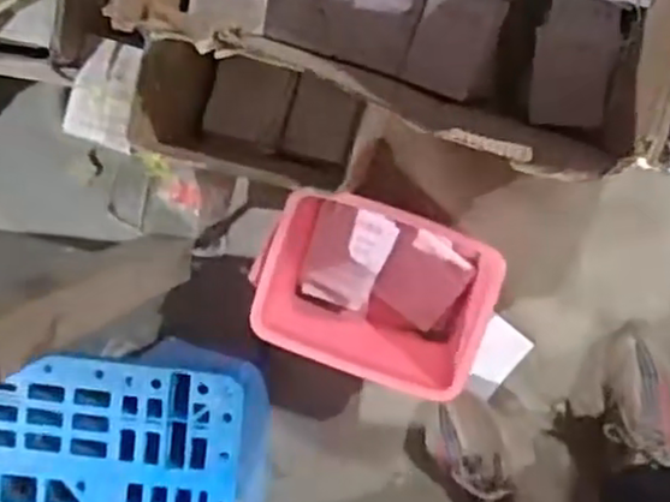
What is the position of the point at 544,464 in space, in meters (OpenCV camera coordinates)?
(0.268, 0.271, 1.070)

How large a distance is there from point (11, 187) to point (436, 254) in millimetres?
596

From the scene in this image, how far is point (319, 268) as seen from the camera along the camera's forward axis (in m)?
1.031

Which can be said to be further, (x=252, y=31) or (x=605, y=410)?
(x=605, y=410)

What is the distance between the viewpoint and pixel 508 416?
106.7 cm

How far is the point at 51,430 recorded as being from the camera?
1035mm

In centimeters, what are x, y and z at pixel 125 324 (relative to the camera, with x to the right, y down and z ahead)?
(-26.6, 9.2, 112.6)

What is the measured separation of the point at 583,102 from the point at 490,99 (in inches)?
4.15

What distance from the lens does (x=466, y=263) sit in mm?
1041

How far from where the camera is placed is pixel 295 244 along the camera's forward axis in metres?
0.986

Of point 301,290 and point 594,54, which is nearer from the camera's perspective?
point 594,54

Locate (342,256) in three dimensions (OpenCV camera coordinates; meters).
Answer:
(0.010, 0.006, 1.029)

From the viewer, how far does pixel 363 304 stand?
1.041 m

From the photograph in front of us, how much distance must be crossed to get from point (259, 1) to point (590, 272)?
510mm

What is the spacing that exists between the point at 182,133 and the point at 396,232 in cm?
28.1

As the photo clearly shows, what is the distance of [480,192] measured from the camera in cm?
103.2

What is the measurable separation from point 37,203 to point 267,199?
13.45 inches

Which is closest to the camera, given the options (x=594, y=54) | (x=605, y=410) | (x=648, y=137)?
(x=648, y=137)

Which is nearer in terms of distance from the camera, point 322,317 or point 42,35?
point 42,35

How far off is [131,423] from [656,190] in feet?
2.201

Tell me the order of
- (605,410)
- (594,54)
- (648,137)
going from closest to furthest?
(648,137) < (594,54) < (605,410)

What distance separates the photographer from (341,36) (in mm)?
907

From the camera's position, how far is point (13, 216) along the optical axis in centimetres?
123.2
